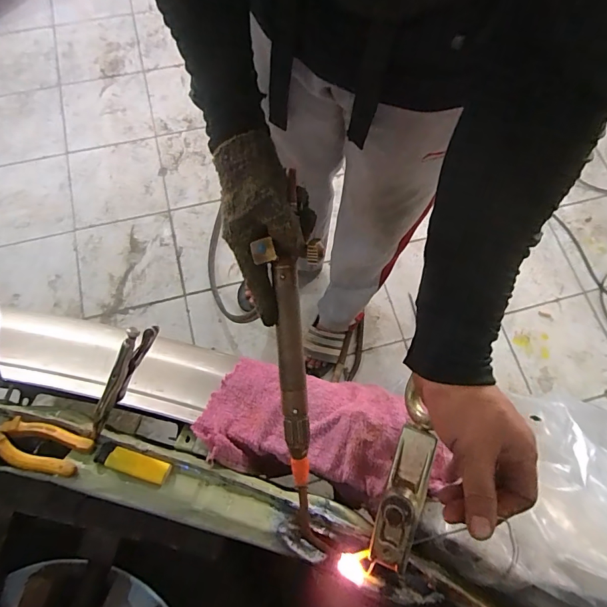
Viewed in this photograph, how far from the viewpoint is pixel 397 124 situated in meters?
0.528

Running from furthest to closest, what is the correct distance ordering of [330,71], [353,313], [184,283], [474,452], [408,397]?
[184,283] > [353,313] > [330,71] > [408,397] > [474,452]

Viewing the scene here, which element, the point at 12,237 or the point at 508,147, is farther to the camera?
the point at 12,237

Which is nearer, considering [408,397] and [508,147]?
[508,147]

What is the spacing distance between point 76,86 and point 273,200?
5.442 feet

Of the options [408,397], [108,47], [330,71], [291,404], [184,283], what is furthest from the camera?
[108,47]

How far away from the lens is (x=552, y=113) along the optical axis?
0.898ft

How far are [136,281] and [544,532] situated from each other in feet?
4.016

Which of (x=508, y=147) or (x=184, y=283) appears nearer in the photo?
(x=508, y=147)

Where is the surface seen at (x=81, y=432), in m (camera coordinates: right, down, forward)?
(-0.258, 0.150, 0.469)

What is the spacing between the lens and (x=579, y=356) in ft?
4.027

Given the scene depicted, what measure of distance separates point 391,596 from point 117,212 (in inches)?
53.65

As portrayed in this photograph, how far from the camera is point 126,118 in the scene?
1508 millimetres

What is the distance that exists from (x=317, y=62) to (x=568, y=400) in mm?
1192

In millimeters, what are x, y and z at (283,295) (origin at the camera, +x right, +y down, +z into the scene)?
(-20, -8, 402)

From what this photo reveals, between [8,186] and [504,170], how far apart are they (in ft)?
5.574

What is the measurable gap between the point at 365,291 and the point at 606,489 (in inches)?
26.56

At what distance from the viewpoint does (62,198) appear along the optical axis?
1418 millimetres

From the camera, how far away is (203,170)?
4.701 feet

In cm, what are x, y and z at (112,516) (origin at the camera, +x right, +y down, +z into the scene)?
(-24.0, 26.8, 50.9)

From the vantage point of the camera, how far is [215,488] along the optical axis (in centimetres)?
44.9

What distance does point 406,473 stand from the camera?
411 mm

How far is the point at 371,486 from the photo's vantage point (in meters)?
0.480
